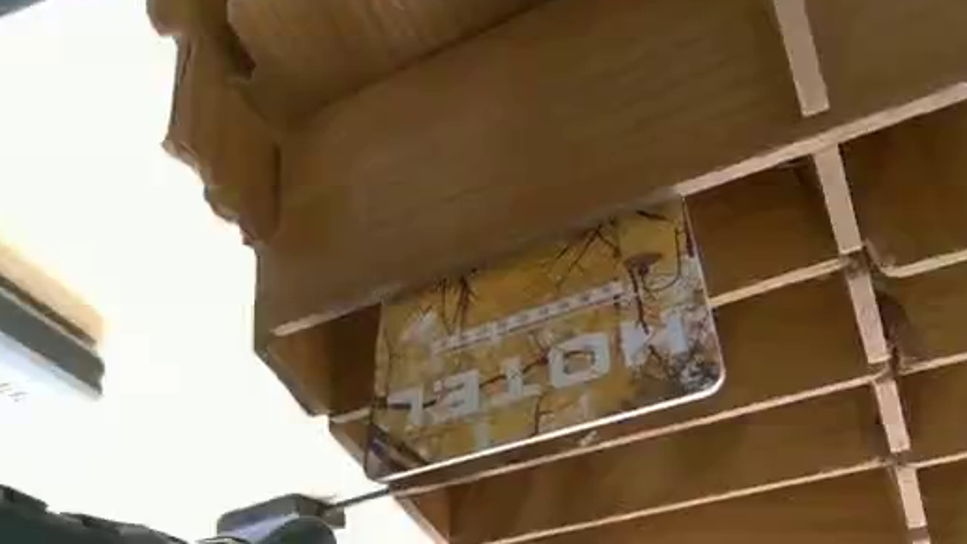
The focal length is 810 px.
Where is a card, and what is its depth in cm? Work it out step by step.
Pixel: (548, 339)
Endpoints: (373, 385), (703, 293)
Apparent size = sqrt((703 - 373)^2 + (385 - 293)^2) = 343 px
Real size: about 5.3 cm
Depth = focal length * real size / apparent size = 810 * 5.3 / 343 = 12.5 cm
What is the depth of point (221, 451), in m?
0.434
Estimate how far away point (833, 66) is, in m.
0.117
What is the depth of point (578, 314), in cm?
12.1
